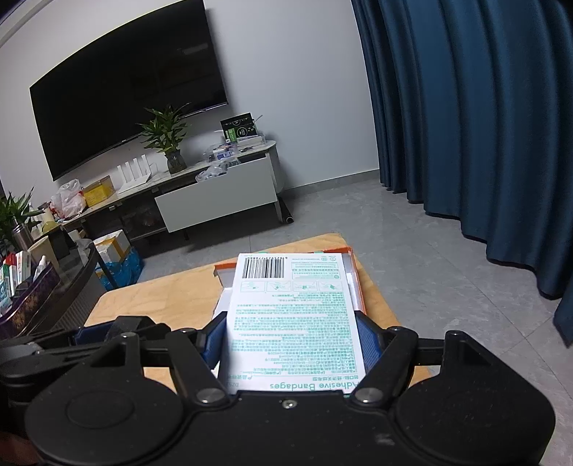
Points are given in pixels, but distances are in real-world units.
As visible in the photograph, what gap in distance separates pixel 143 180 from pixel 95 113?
0.612m

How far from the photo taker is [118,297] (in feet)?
1.669

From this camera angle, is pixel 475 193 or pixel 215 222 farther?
pixel 215 222

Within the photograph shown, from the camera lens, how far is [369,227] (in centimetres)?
130.4

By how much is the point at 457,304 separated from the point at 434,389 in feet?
2.902

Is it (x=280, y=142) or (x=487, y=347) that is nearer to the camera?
(x=487, y=347)

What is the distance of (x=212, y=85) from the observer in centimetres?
139.1

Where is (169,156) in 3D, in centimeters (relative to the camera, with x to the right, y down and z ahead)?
(-65.0, -43.7, 138.0)

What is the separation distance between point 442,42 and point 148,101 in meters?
1.581

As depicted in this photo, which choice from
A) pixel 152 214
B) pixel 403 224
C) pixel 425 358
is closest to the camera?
pixel 425 358

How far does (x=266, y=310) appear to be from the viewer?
12.5cm

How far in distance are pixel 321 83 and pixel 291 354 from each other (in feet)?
5.651

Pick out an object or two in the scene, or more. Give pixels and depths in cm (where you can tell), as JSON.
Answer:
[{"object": "TV console", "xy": [215, 193], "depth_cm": 129.0}, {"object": "dark round side table", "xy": [51, 298]}, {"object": "orange-rimmed box", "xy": [355, 277], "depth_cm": 35.4}]

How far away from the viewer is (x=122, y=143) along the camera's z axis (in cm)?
143.7

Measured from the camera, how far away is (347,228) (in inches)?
52.80

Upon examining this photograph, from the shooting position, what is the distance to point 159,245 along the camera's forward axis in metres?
1.656

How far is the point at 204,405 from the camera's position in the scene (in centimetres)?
5.0

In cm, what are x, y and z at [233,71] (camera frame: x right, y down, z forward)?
(-32.3, -98.3, 142.0)
